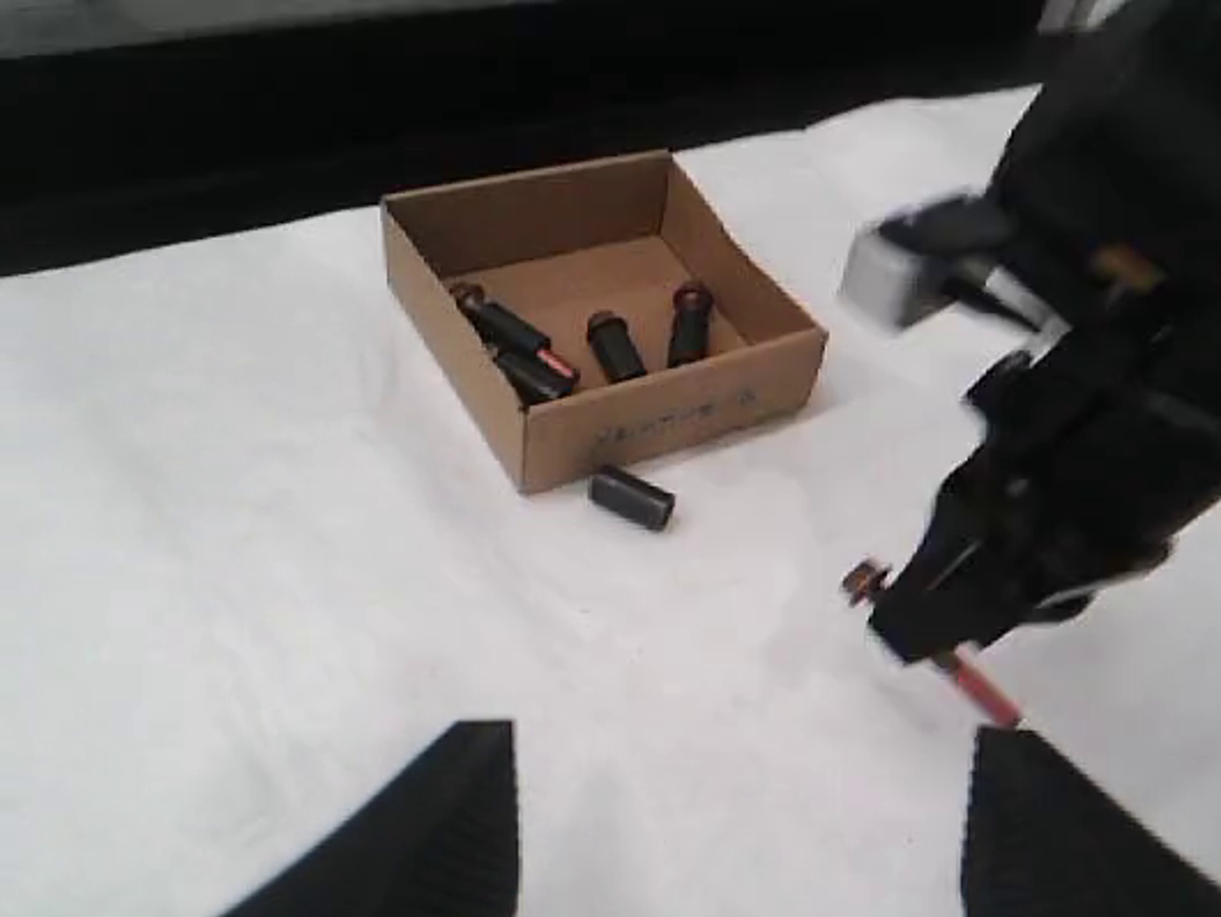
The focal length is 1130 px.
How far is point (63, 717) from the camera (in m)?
0.382
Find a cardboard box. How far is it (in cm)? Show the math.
Location: (692, 418)
Endpoints: (434, 354), (750, 259)
Span in pixels = √((750 - 434)² + (354 - 259)²) = 330 px
Real span ≈ 15.5 cm
Distance = focal length · real span / span in pixels = 1130 · 15.5 / 330 = 53.1 cm
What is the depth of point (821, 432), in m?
0.537
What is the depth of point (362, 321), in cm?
52.5
